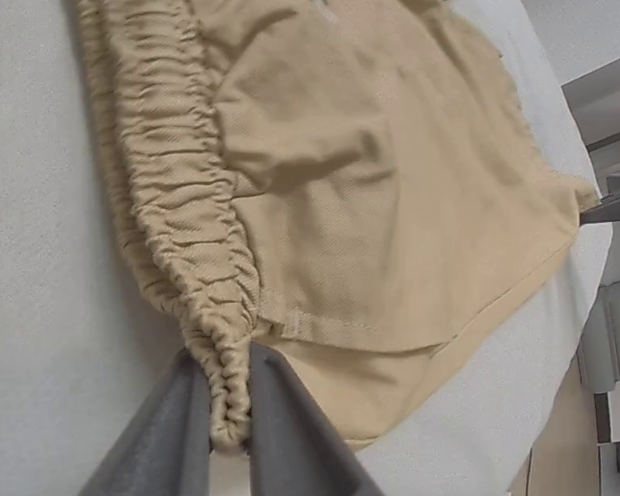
<question>Give me the depth of pixel (366, 122). Roughly is fine.</question>
<answer>5 in</answer>
<question>Pixel (496, 429) vs pixel (553, 31): is the first one nearer the camera? True or false?</question>
<answer>True</answer>
<question>need distance pixel (496, 429) to pixel (94, 6)
Roughly is fine.</question>
<answer>12 in</answer>
<question>Estimate the camera's range to pixel (54, 132). Roughly is fine.</question>
<answer>3 in</answer>
<question>Under 6.9 in from the camera, pixel (208, 177)? True or false?</question>
<answer>True</answer>
<question>Quick one: depth of pixel (94, 6)? Roughly is fine.</question>
<answer>4 in</answer>
<question>what is distance between pixel (208, 177) and pixel (553, 31)
Roughly is fine.</question>
<answer>85 in</answer>
<question>How much distance lies between pixel (366, 122) and pixel (54, 132), point to point? Roughly is fine.</question>
<answer>4 in</answer>
